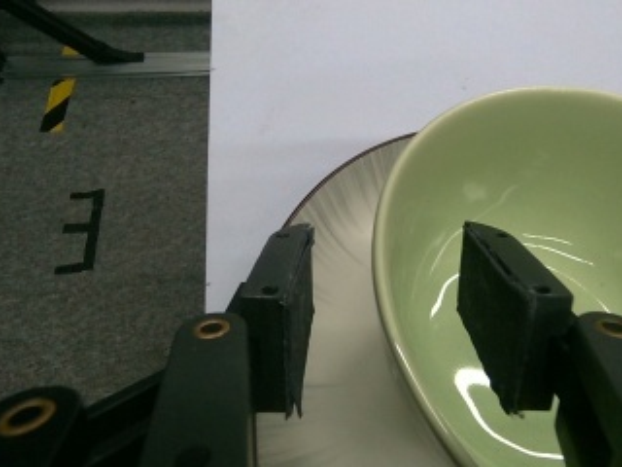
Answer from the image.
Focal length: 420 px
Any bowl in view? Answer yes or no. Yes
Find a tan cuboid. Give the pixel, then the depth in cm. This image doesn't seem to have a tan cuboid in it.
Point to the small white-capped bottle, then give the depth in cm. The camera can't see the small white-capped bottle from here.
Report the depth value at the plate @ (345, 209). I need it in cm. Roughly 15.8 centimetres.
